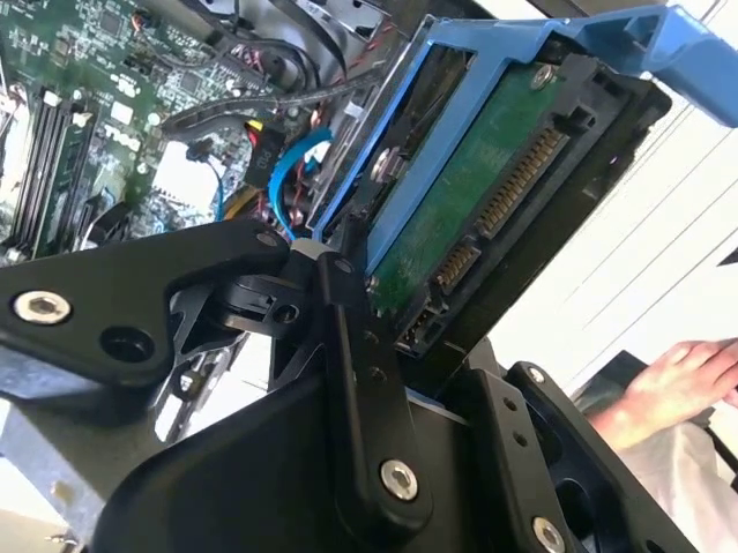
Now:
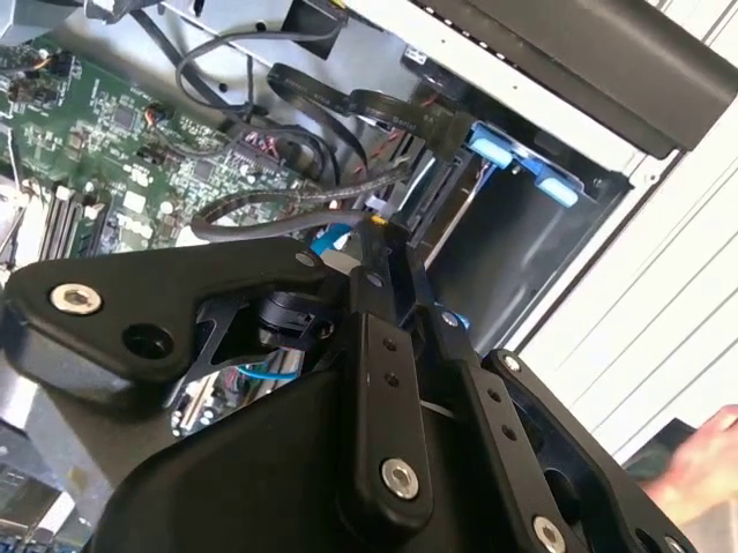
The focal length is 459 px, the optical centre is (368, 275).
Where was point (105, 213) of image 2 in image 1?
[93, 123]
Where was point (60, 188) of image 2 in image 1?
[48, 94]
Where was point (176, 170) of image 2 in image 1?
[163, 81]
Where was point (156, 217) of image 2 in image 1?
[143, 129]
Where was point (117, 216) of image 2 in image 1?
[104, 127]
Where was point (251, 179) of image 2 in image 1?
[236, 94]
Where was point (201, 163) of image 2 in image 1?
[188, 75]
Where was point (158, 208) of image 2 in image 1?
[146, 120]
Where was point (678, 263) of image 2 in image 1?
[640, 196]
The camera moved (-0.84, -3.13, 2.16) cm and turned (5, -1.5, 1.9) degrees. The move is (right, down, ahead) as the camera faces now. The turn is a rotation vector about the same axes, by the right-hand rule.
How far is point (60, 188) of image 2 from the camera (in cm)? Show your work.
Match in image 1: (48, 94)
Lens distortion: small
With the camera's turn undone = (48, 94) rotated by (-5, 1.5, -1.9) degrees = (69, 151)
Disparity in y = 151 - 188 = -37 px
Pixels from centre = 151 - 275 = -124 px
Depth = (focal length × move down - pixels from centre × move ahead) / disparity = (459 × (-3.13) - (-124) × 2.16) / (-37) = (-1436.67 - (-267.84)) / (-37) = -1168.83 / (-37) = 31.6 cm
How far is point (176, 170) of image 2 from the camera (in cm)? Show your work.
Match in image 1: (163, 81)
Lens distortion: small
With the camera's turn undone = (163, 81) rotated by (-5, 1.5, -1.9) degrees = (178, 135)
Disparity in y = 135 - 170 = -35 px
Pixels from centre = 135 - 275 = -140 px
Depth = (focal length × move down - pixels from centre × move ahead) / disparity = (459 × (-3.13) - (-140) × 2.16) / (-35) = (-1436.67 - (-302.4)) / (-35) = -1134.27 / (-35) = 32.4 cm
